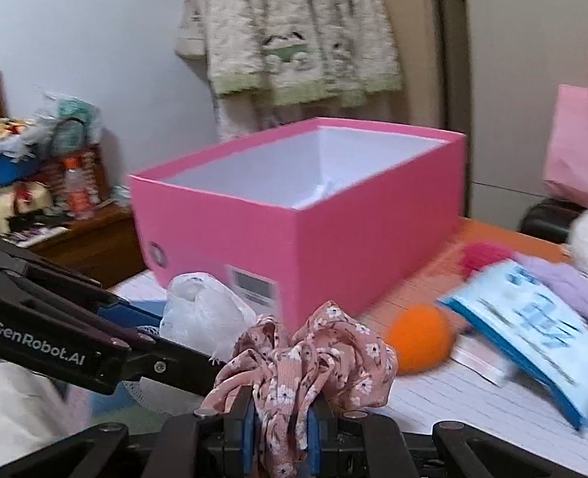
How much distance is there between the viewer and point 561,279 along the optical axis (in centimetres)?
27.9

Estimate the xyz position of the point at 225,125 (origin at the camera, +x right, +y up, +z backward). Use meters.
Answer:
(-0.176, 0.302, -1.126)

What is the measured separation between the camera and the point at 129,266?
1233 mm

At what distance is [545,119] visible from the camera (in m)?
0.95

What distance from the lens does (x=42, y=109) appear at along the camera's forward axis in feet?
4.04

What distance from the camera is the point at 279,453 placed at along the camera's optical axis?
11.1cm

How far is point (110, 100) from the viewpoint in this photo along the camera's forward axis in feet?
4.68

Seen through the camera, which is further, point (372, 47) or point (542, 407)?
point (372, 47)

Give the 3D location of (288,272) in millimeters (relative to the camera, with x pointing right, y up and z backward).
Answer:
(-3, -21, -278)

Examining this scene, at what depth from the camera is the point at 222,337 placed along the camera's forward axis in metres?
0.19

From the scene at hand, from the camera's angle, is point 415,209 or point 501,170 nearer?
point 415,209

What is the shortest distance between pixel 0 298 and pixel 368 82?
1.23 meters

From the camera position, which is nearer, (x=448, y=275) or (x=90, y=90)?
(x=448, y=275)

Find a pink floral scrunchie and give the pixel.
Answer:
(310, 361)

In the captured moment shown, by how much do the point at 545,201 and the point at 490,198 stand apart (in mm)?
196

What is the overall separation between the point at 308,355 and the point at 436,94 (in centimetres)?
128.7

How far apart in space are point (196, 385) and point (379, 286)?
8.70 inches

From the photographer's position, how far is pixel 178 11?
148.1 cm
